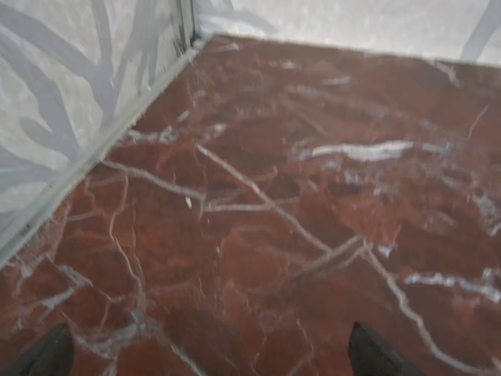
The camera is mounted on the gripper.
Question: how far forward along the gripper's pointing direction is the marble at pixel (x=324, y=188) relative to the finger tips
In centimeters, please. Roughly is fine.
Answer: 13cm

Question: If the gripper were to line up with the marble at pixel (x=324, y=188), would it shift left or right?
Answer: right

